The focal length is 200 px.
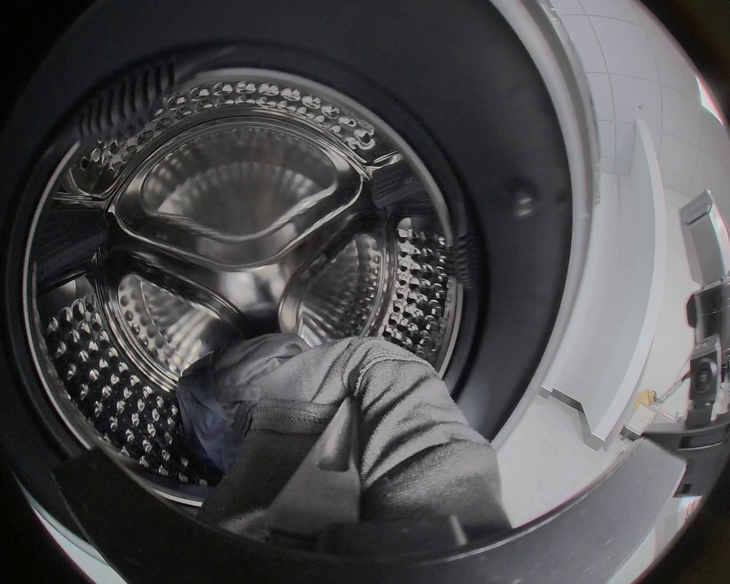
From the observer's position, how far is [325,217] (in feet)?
0.957

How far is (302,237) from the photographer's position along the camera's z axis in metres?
0.268

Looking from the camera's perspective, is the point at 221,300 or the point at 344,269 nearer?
the point at 221,300

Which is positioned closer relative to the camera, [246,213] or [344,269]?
[246,213]

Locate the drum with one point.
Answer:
(228, 191)

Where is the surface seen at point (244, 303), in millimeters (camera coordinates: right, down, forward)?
(-163, 17, 245)

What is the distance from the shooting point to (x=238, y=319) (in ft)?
0.809

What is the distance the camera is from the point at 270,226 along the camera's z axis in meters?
0.242

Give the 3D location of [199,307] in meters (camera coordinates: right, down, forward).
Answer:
(-0.232, 0.022, 0.228)

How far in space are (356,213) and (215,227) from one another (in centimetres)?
21.7

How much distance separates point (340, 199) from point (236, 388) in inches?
11.72

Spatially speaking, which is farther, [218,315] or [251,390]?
[218,315]

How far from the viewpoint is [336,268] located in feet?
1.096

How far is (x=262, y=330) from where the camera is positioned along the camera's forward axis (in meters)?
0.259

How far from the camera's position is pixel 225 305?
23.6cm

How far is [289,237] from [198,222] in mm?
125

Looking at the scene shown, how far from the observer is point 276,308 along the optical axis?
263 mm

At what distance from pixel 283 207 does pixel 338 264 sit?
131 mm
